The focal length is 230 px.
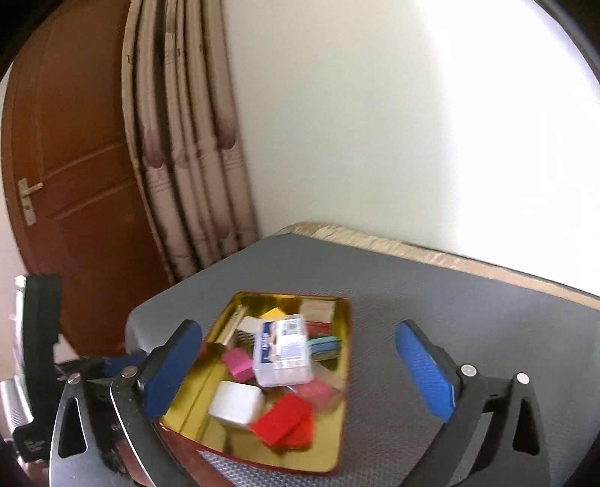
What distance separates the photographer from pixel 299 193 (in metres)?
0.742

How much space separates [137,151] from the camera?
0.554 metres

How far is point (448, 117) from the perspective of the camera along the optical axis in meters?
0.369

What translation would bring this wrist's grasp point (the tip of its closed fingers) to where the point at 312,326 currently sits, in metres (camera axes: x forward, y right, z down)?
(0.166, 0.015, 0.059)

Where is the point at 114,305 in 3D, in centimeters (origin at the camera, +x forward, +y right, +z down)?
(67.9, -73.1, 20.0)

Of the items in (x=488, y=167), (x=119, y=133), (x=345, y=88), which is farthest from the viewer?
(x=119, y=133)

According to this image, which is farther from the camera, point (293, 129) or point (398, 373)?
point (293, 129)

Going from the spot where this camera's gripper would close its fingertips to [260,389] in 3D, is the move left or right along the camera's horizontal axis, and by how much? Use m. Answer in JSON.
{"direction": "left", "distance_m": 0.046}

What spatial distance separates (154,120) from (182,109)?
0.353 feet

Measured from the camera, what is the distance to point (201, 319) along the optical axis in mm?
384

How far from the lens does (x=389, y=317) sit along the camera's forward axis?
34.8 centimetres

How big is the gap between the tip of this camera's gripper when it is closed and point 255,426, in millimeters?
148

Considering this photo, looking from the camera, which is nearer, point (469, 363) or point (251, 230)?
point (469, 363)

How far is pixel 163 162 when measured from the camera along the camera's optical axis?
61.9cm

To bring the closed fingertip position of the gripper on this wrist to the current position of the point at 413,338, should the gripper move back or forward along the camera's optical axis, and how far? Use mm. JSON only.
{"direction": "back", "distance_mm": 37}

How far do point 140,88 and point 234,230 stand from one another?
0.674 meters

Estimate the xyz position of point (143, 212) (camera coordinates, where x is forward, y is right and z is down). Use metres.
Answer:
(0.689, -0.569, -0.153)

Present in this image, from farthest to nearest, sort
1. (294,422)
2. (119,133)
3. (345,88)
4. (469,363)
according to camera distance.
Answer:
1. (119,133)
2. (345,88)
3. (469,363)
4. (294,422)

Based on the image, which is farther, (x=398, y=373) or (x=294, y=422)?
(x=398, y=373)

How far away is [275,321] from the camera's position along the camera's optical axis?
0.284m

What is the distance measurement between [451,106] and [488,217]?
10.60 inches

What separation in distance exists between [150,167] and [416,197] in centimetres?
78.8

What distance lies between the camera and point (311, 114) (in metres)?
0.581

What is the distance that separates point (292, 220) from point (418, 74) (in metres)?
0.622

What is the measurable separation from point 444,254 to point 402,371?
0.363 m

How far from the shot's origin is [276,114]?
65.0 cm

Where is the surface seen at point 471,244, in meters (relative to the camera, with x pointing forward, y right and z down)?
(0.459, 0.425, -0.026)
